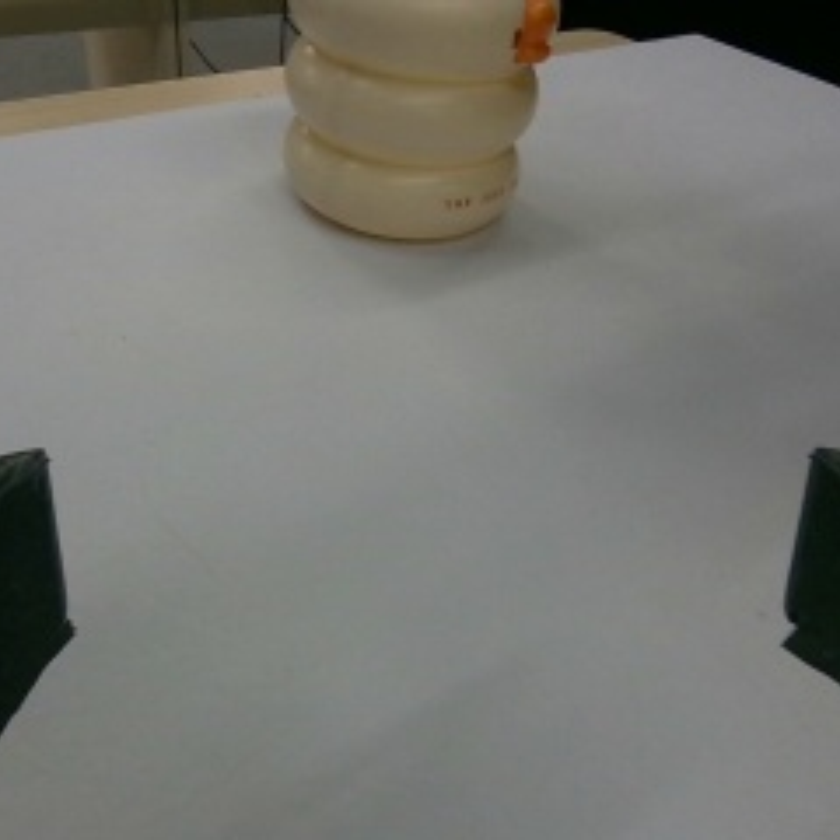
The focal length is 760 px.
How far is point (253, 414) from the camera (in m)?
0.238
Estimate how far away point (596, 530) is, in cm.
21.7
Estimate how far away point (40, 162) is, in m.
0.343
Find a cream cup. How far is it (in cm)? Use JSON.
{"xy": [411, 134], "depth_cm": 28.4}
